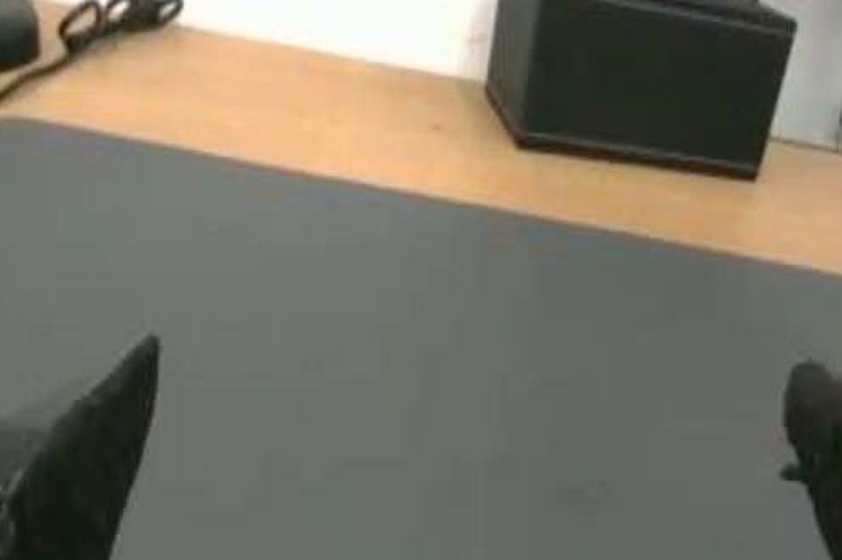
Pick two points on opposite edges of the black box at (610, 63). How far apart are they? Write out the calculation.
True span ~ 22.0 cm
Edge pixels: (493, 41), (777, 94)
Span in the image = sqrt((777 - 493)**2 + (94 - 41)**2) = 289 px
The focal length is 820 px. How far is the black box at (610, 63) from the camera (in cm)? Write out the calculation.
Depth = focal length * true span / span in the image = 820 * 22.0 / 289 = 62.4 cm
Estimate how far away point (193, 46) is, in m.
0.69
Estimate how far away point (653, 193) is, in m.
0.59
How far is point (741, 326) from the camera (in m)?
0.44
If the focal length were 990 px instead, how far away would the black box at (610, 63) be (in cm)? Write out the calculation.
Depth = focal length * true span / span in the image = 990 * 22.0 / 289 = 75.4 cm
